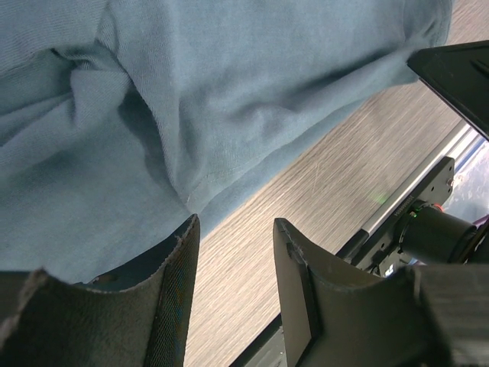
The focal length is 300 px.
Horizontal alignment with the fabric seen at (165, 79) requires moving which way, left or right?
Left.
How far in front of the end effector tip, along its axis, is the fabric seen at (165, 79)?
2.9 centimeters.
